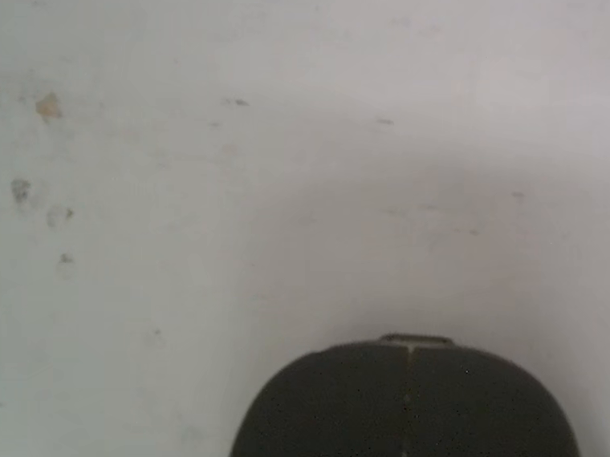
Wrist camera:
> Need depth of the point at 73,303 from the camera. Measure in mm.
107 millimeters
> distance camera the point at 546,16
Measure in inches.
3.2 inches
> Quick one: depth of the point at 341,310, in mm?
94 millimeters
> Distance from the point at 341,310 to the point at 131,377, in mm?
39 millimeters
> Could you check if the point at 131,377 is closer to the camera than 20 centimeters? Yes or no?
yes
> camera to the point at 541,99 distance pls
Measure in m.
0.083 meters
